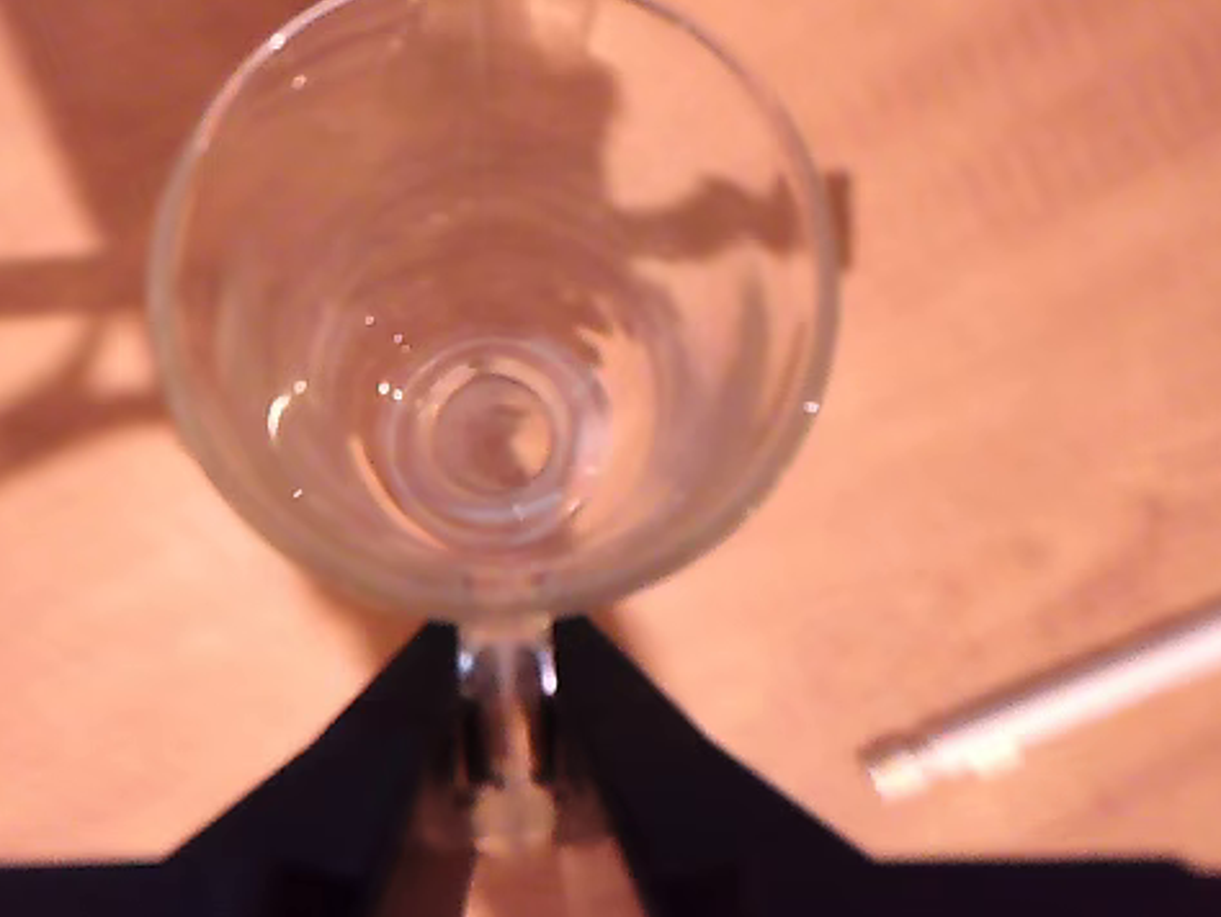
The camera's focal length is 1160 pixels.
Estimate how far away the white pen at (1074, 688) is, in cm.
25.0
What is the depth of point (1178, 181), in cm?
24.2
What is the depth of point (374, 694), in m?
0.106
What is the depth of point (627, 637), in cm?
24.9
